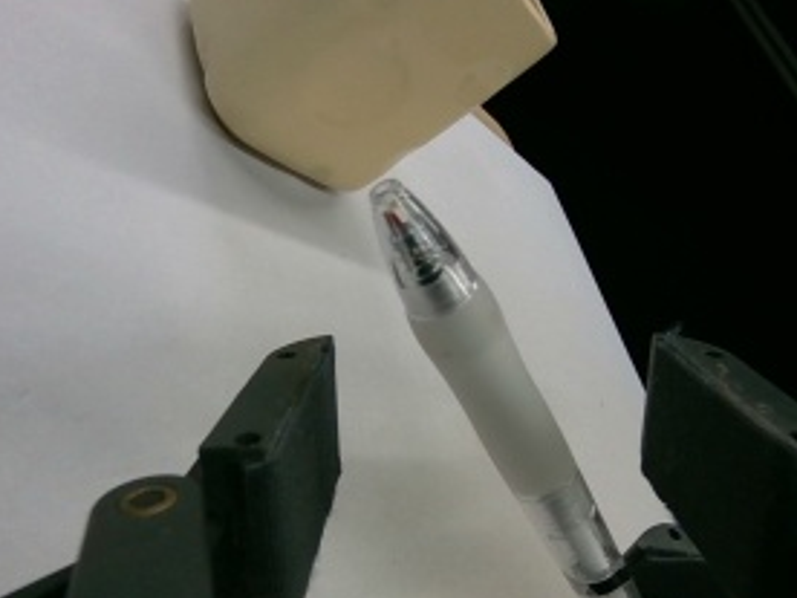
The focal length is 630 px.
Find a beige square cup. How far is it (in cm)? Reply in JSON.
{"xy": [345, 70], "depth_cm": 20.8}
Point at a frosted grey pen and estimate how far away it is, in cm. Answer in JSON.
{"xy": [457, 319], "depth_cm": 7.8}
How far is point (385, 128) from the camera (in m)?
0.239
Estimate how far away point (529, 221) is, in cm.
55.1
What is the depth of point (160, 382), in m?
0.159
